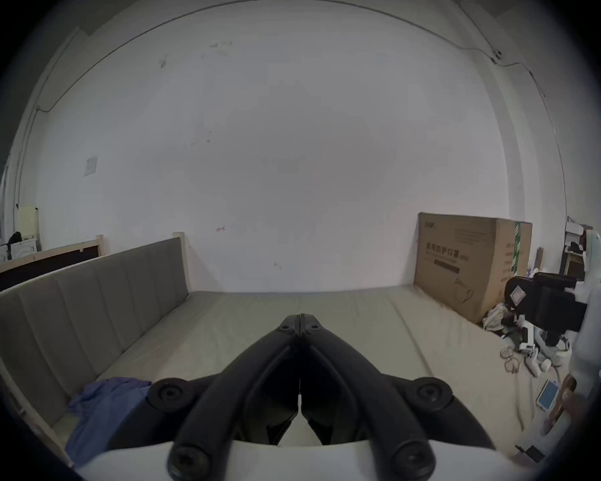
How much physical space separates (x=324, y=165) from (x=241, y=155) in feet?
1.581

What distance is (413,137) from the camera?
3.307ft

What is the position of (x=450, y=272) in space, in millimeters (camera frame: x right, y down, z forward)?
(813, 176, 807)

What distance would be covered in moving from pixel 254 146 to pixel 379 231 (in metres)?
0.899

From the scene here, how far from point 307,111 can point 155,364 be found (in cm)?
141.7

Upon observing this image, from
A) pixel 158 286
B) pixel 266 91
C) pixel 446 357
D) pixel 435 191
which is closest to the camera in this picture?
pixel 446 357

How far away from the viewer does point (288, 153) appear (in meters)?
0.997

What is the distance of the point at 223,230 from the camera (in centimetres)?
104.5

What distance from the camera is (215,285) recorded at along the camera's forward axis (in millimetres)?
1090

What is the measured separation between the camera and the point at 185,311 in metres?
0.808

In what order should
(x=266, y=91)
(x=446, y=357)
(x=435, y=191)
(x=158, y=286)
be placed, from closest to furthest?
1. (x=446, y=357)
2. (x=158, y=286)
3. (x=266, y=91)
4. (x=435, y=191)

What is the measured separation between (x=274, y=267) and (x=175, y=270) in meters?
0.581

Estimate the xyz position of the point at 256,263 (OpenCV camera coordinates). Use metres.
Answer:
(-0.259, 0.133, 1.083)

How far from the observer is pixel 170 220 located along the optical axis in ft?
3.323

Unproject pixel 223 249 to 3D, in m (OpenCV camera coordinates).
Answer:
(-0.459, 0.054, 1.061)

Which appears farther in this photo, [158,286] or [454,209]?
[454,209]

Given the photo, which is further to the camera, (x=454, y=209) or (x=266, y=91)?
(x=454, y=209)

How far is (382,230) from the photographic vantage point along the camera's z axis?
109.7 centimetres

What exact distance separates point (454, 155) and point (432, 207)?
1.666ft

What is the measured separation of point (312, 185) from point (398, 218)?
0.579m

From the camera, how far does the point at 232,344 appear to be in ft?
1.979

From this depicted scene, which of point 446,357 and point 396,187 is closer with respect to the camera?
point 446,357

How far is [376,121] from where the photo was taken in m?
0.985
